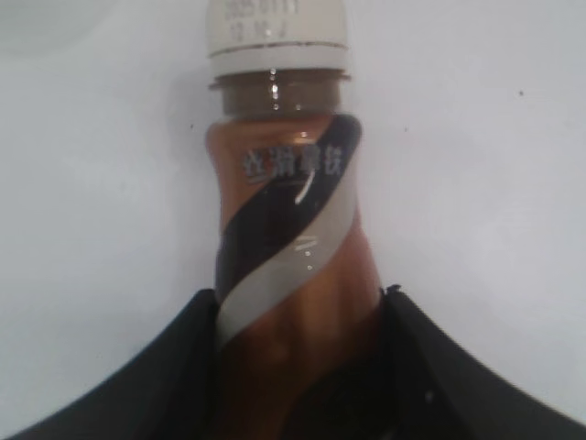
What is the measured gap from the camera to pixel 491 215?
0.150 m

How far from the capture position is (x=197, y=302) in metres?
0.109

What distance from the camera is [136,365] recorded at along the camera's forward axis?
82mm

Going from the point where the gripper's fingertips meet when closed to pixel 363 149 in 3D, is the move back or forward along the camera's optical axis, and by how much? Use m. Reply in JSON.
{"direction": "forward", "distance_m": 0.021}

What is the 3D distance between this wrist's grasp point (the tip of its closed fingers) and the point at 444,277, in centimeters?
5.8

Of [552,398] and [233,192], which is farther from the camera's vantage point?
[552,398]

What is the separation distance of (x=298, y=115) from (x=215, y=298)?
0.169 ft

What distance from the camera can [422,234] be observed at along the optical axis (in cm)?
14.8

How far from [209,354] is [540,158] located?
120mm

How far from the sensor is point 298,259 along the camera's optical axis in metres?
0.091

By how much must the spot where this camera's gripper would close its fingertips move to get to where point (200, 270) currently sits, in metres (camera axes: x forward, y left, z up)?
(0.022, 0.031, 0.011)

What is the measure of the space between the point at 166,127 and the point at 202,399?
2.99 inches

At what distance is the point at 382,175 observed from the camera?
0.471 feet

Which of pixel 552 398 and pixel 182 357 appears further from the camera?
pixel 552 398

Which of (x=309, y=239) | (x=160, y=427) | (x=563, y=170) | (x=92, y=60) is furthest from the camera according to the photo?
(x=563, y=170)

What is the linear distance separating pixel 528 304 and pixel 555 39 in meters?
0.087

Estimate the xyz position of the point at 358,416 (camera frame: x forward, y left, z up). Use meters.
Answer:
(0.094, -0.014, -0.044)

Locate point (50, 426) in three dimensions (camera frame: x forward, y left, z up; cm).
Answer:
(6.3, 3.4, -3.1)

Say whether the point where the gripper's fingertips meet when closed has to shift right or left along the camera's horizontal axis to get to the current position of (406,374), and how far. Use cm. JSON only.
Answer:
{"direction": "right", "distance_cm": 2.2}

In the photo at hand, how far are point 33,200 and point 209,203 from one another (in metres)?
0.050

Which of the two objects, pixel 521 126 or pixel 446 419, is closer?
pixel 446 419

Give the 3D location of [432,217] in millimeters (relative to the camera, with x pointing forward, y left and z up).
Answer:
(147, -46, -4)

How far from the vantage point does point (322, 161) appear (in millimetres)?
90

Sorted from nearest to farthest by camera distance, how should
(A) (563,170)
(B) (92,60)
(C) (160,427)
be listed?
(C) (160,427) < (B) (92,60) < (A) (563,170)

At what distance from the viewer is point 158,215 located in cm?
13.8

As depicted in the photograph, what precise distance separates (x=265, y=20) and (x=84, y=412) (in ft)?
0.241

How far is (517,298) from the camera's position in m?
0.156
